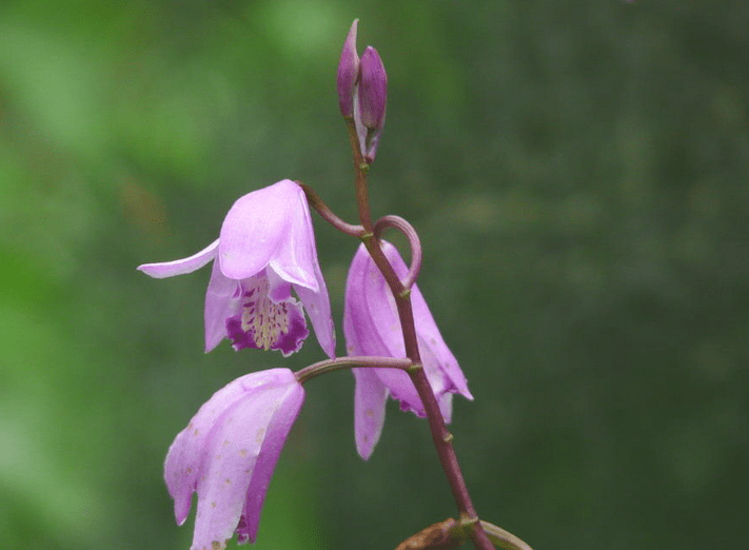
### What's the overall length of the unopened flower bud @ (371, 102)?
0.02 m

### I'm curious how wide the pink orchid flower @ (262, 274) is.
0.03 m

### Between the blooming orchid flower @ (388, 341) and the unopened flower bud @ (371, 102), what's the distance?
0.05 m

